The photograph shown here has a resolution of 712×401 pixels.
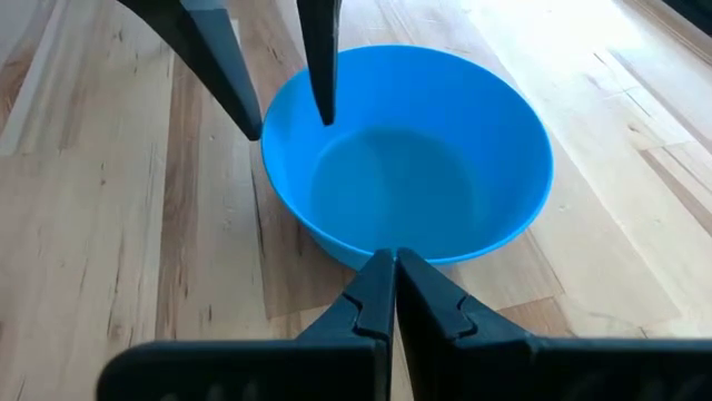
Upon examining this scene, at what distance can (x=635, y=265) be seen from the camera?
6.71 inches

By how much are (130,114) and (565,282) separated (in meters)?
0.25

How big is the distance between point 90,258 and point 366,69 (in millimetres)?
157

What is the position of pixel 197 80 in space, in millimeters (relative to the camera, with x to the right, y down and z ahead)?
(-107, -78, 231)

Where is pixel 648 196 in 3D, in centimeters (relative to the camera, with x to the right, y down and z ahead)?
(15.5, -0.3, 19.4)

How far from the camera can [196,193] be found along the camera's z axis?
183 mm

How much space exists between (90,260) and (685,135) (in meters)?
0.34

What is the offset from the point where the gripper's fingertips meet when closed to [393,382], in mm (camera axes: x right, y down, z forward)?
(1, 51, 29)

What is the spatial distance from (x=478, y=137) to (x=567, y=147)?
6.8cm

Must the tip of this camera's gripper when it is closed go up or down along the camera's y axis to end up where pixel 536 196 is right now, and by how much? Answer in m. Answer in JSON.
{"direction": "up", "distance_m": 0.020}

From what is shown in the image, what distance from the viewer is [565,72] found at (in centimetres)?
25.3

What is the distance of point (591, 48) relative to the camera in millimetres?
271

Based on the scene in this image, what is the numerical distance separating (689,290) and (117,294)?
25.6cm

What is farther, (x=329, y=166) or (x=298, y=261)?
(x=329, y=166)

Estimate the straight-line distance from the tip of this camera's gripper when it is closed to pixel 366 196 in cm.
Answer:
7.7

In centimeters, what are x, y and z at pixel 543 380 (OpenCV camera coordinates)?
(1.8, 1.7, 3.5)

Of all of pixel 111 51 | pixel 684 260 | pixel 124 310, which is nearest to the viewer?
pixel 124 310

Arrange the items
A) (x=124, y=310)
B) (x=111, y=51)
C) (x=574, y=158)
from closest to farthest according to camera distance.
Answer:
1. (x=124, y=310)
2. (x=574, y=158)
3. (x=111, y=51)

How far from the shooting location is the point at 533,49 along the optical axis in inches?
10.53

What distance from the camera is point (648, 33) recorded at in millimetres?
287

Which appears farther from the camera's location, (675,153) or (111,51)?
(111,51)

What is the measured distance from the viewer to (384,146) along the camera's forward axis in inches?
7.86

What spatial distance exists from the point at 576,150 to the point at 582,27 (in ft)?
0.47

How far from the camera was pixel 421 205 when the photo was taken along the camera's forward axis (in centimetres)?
18.1

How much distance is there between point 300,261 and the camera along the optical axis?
0.16m

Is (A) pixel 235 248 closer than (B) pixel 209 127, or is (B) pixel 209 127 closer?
(A) pixel 235 248

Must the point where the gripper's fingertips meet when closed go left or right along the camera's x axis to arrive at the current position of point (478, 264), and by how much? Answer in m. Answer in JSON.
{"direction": "right", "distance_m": 0.043}
